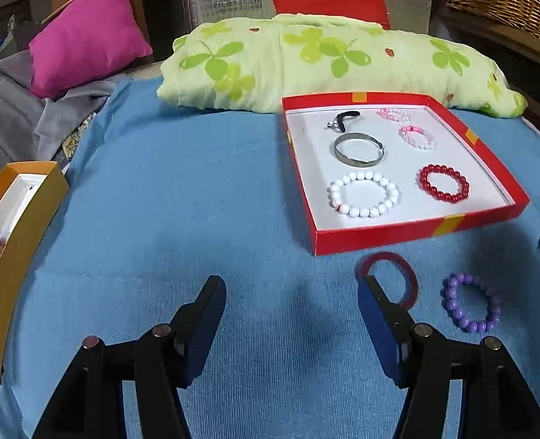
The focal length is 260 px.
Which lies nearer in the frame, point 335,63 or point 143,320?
point 143,320

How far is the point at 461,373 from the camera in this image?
55mm

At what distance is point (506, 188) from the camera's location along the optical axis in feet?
0.70

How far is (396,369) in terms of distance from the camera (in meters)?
0.07

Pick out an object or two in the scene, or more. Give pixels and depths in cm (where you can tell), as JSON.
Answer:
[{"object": "silver bangle", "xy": [359, 150]}, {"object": "pink cushion", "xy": [87, 38]}, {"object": "white bead bracelet", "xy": [363, 194]}, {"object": "dark red ring bangle", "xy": [390, 279]}, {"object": "white floor", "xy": [403, 167], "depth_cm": 26.3}, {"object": "green flowered pillow", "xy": [311, 62], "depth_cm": 36.0}]

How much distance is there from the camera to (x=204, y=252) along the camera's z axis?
0.23 metres

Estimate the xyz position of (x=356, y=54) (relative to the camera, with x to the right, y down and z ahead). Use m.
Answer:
(0.142, -0.282, 0.349)

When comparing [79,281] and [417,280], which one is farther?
[79,281]

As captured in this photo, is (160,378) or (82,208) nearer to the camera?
(160,378)

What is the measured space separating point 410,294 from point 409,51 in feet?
1.40

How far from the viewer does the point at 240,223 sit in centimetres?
24.2

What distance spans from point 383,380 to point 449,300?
3.20 inches

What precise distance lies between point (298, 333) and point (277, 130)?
0.920ft

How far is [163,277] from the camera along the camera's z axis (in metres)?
0.21

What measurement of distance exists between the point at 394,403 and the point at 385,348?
102 mm

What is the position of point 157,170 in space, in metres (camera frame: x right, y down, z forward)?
(-0.156, -0.066, 0.323)

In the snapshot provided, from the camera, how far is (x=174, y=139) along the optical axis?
375 mm

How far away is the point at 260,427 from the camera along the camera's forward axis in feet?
0.42
